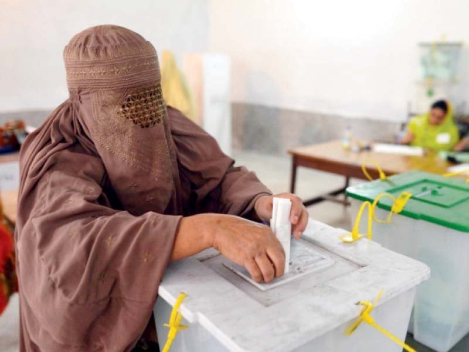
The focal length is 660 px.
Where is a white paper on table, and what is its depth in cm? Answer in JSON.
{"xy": [398, 149], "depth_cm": 346.0}
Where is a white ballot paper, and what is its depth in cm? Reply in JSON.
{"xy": [282, 226], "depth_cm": 125.2}
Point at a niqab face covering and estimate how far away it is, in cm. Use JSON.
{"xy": [123, 113], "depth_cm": 136.1}
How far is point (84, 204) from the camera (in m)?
1.251
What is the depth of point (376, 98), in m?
4.820
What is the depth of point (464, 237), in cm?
148.7
